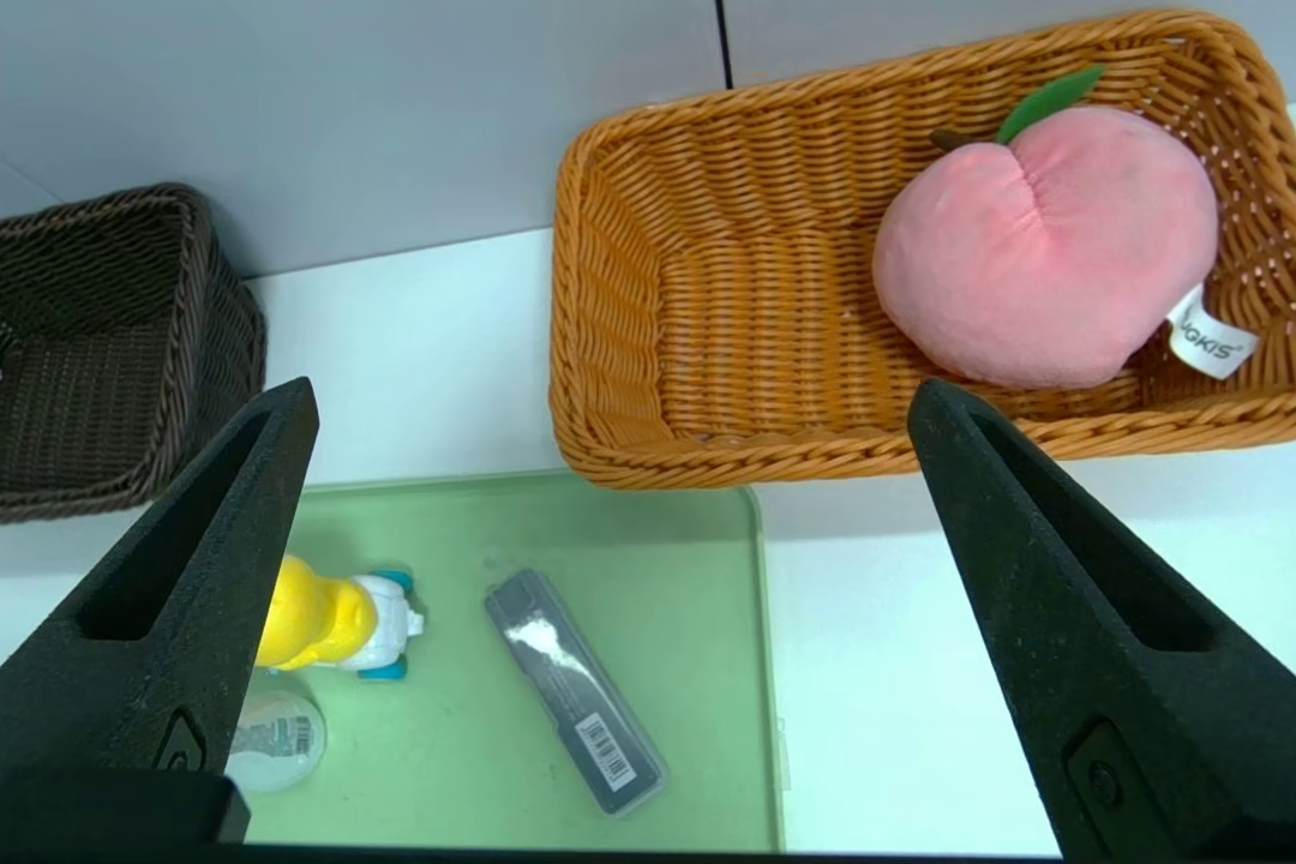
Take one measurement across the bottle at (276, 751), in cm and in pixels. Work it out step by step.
True span ≈ 5.7 cm
Opposite edges: (265, 793), (292, 694)
Span in the image = √((292 - 265)² + (793 - 694)²) = 103 px
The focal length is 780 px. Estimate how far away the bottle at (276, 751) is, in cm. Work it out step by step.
Distance = focal length × true span / span in the image = 780 × 5.7 / 103 = 43.2 cm
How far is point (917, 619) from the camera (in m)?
0.358
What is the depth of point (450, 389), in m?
0.474
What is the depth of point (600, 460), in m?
0.335
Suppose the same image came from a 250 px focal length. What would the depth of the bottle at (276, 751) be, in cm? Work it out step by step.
Distance = focal length × true span / span in the image = 250 × 5.7 / 103 = 13.8 cm
